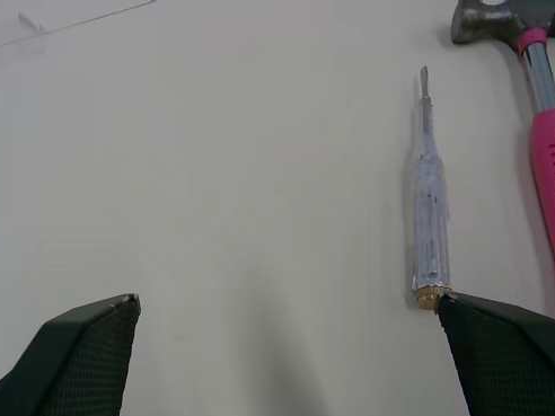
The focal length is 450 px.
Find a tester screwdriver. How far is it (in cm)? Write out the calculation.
Position in the image: (430, 238)
Edge pixels: (413, 188), (445, 187)
Size in the image = √((445 − 413)² + (188 − 187)²) = 32 px
True size ≈ 1.3 cm
Distance = focal length × true size ÷ size in the image = 450 × 1.3 ÷ 32 = 18.3 cm
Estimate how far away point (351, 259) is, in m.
0.180
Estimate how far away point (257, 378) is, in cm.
16.1
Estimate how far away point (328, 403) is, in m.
0.153
